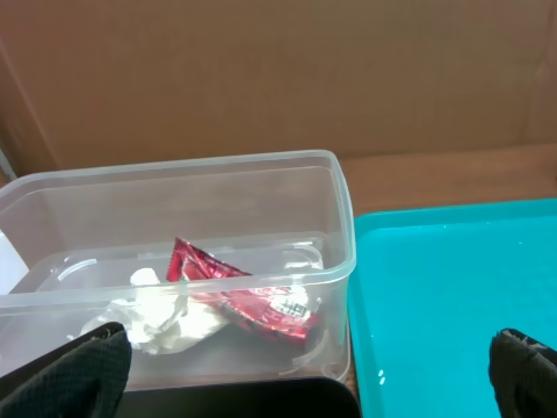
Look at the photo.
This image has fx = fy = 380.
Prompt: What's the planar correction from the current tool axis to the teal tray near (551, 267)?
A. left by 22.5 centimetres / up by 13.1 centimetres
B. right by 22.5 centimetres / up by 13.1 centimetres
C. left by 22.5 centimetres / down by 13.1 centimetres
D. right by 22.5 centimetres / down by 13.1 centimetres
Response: D. right by 22.5 centimetres / down by 13.1 centimetres

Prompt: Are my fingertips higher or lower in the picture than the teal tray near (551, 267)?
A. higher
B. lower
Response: B. lower

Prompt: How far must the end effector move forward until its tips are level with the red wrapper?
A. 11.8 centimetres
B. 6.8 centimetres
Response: A. 11.8 centimetres

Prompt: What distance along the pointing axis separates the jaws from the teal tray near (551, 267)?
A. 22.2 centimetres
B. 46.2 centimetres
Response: A. 22.2 centimetres

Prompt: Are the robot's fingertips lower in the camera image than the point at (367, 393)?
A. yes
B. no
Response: B. no

